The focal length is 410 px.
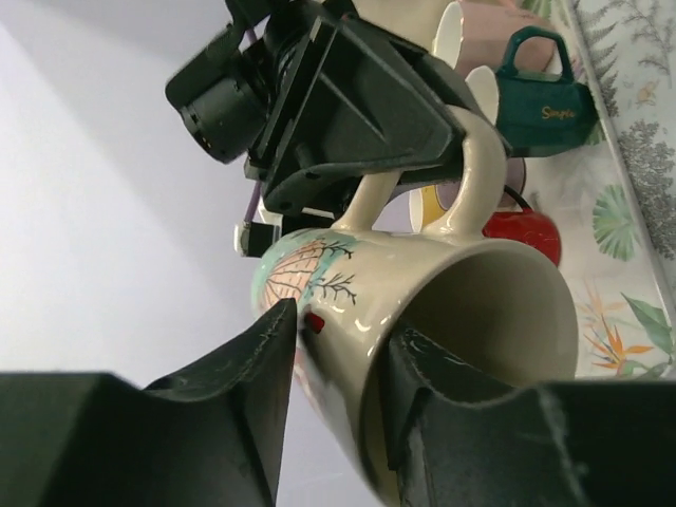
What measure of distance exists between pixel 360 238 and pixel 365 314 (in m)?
0.05

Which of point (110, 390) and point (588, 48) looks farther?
point (588, 48)

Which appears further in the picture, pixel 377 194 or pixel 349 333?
pixel 377 194

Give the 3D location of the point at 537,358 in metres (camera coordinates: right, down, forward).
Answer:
(0.071, 0.036, 0.147)

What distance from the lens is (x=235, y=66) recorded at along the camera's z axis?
25.2cm

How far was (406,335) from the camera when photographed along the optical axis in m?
0.11

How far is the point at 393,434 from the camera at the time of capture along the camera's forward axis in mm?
103

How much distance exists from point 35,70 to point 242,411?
36.55 inches

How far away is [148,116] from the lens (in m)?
0.74

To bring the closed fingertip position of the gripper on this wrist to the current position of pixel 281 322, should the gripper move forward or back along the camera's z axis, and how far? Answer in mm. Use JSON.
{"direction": "back", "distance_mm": 31}

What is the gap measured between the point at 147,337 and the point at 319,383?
0.63m

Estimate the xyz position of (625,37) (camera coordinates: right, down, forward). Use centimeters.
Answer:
(25.1, -19.3, 35.7)

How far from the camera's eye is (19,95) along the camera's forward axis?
726mm

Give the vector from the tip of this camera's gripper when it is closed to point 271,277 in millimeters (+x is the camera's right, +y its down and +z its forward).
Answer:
(-29, -10, 41)

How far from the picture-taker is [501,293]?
15.3 cm

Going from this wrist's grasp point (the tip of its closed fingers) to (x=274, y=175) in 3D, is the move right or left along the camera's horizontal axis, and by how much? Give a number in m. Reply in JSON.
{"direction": "left", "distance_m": 0.031}

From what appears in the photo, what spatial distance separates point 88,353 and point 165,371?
0.417 ft

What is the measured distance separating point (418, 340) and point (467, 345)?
7.8 centimetres

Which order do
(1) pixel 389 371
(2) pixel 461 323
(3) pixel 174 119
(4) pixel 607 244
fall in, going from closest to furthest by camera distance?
(1) pixel 389 371
(2) pixel 461 323
(4) pixel 607 244
(3) pixel 174 119

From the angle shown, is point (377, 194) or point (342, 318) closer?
point (342, 318)

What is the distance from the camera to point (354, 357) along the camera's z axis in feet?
0.38

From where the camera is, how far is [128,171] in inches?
28.48

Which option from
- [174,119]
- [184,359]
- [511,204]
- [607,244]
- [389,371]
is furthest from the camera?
[174,119]

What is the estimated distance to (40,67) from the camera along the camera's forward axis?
0.74 meters

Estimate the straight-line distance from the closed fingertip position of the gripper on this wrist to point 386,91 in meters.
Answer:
0.09

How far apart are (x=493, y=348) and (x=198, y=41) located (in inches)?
33.12

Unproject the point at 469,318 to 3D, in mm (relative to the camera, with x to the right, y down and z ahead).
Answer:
(53, 25, 169)
